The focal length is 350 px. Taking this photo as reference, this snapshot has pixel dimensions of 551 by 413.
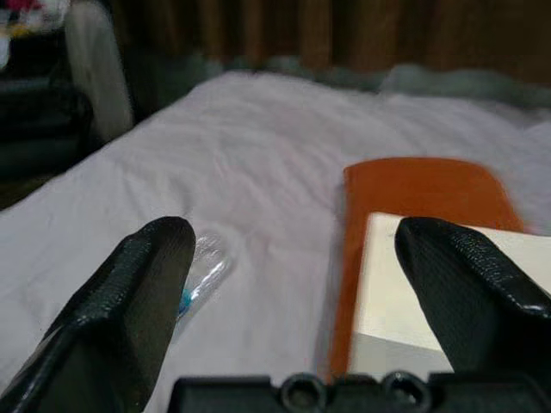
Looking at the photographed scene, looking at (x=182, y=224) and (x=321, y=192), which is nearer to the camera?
(x=182, y=224)

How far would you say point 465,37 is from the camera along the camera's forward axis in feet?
2.710

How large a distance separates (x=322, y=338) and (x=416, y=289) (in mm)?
307

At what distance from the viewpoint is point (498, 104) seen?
0.870 meters

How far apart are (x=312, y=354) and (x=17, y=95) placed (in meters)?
0.830

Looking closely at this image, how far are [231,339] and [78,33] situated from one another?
0.709 m

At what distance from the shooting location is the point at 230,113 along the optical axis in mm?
856

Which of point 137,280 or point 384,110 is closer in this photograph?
point 137,280

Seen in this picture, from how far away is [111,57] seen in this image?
75.6cm

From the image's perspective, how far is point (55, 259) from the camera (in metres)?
0.474

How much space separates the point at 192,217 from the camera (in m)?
0.536

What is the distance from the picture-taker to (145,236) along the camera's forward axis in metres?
0.080

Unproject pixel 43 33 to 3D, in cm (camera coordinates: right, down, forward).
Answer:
(-65.7, -48.2, 98.5)

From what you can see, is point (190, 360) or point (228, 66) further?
point (228, 66)

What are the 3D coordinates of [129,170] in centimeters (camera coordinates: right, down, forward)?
(-27.4, -6.3, 65.3)

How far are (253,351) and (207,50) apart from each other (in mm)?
862

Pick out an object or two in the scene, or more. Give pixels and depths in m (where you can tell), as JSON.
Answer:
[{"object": "white book", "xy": [389, 288]}, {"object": "bottle", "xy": [200, 271], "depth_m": 0.451}]

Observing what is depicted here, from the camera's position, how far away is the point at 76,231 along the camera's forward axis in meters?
0.517
